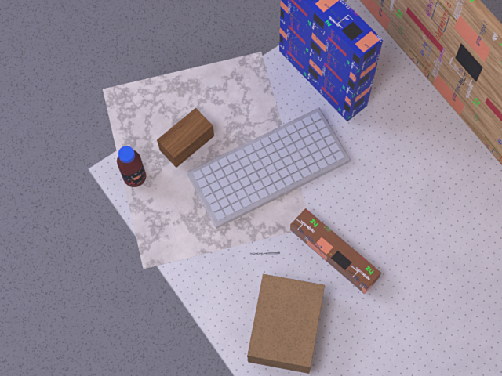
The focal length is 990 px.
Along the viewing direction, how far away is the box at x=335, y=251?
6.1 ft
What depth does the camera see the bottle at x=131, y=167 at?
6.1 ft
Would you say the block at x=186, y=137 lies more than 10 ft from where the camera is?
no
